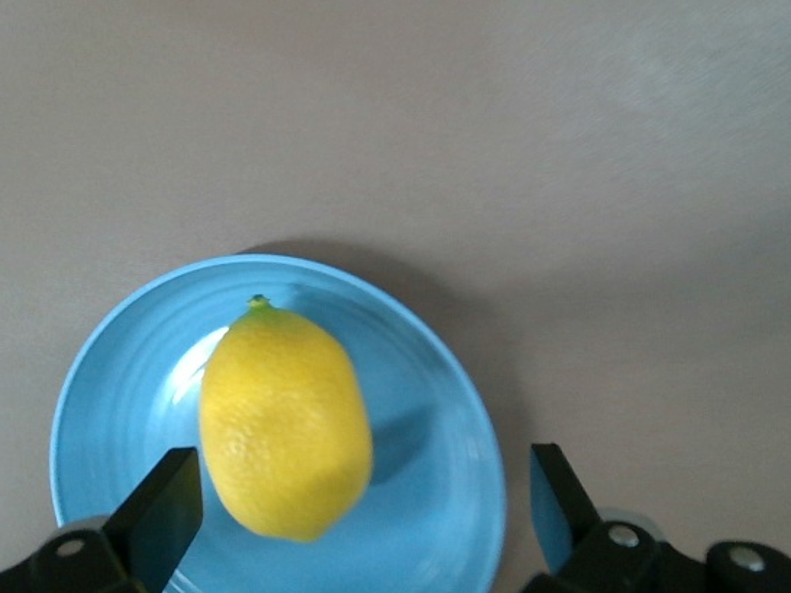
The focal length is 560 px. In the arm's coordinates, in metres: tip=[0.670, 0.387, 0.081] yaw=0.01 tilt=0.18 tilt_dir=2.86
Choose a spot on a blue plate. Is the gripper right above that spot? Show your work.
Blue plate: pixel (436, 480)
Spot straight below the gripper: (403, 384)
Error right in the image ≈ 0.014 m
Error up in the image ≈ -0.039 m
Image right, in the arm's axes = (cos(yaw), sin(yaw)) = (cos(0.01), sin(0.01)) = (1.000, 0.010)
Image up, in the arm's axes = (-sin(yaw), cos(yaw)) = (-0.010, 1.000)
Move = error right × image right + error up × image up = 0.014 × (1.000, 0.010) + (-0.039) × (-0.010, 1.000) = (0.014, -0.039) m
New position = tip + move = (0.670, 0.387) + (0.014, -0.039) = (0.684, 0.348) m
Distance to move = √(0.014² + (-0.039)²) = 0.041 m
Lined up (within 0.02 m)? 0.041 ≥ 0.02, so no
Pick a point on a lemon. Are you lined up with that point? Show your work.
Lemon: pixel (286, 425)
Spot straight below the gripper: (403, 384)
Error right in the image ≈ -0.033 m
Error up in the image ≈ -0.002 m
Image right, in the arm's axes = (cos(yaw), sin(yaw)) = (cos(0.01), sin(0.01)) = (1.000, 0.010)
Image up, in the arm's axes = (-sin(yaw), cos(yaw)) = (-0.010, 1.000)
Move = error right × image right + error up × image up = -0.033 × (1.000, 0.010) + (-0.002) × (-0.010, 1.000) = (-0.033, -0.002) m
New position = tip + move = (0.670, 0.387) + (-0.033, -0.002) = (0.637, 0.385) m
Distance to move = √((-0.033)² + (-0.002)²) = 0.033 m
Lined up (within 0.02 m)? 0.033 ≥ 0.02, so no
